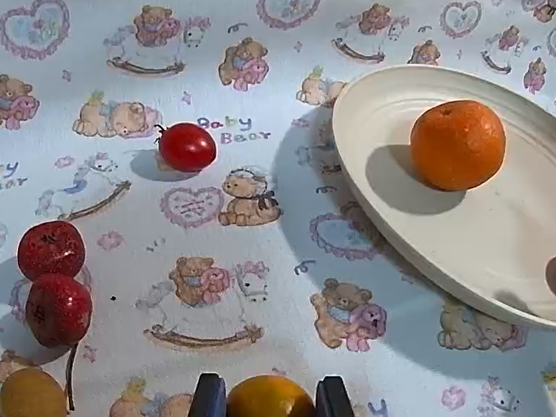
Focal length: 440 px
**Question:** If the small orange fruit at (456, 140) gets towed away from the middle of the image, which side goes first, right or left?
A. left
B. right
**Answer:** B.

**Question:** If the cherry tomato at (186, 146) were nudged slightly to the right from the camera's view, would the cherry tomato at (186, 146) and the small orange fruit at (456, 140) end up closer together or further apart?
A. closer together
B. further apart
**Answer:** A.

